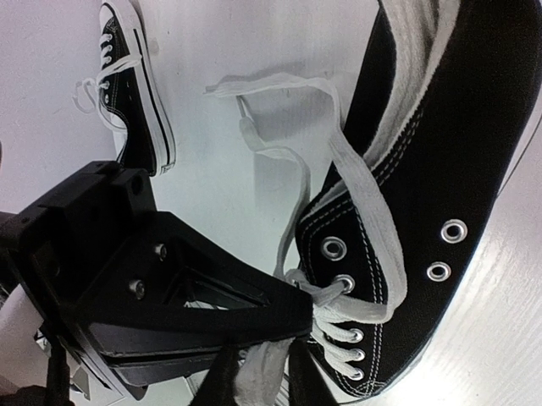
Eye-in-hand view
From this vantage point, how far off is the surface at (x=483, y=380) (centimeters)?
10.8 centimeters

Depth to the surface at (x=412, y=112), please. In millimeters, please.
68 millimeters

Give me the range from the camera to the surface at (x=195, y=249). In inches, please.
4.6 inches

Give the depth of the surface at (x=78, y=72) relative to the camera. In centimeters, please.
46.6 centimeters

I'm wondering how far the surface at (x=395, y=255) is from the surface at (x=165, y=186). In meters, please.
0.346 meters

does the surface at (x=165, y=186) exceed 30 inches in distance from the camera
No

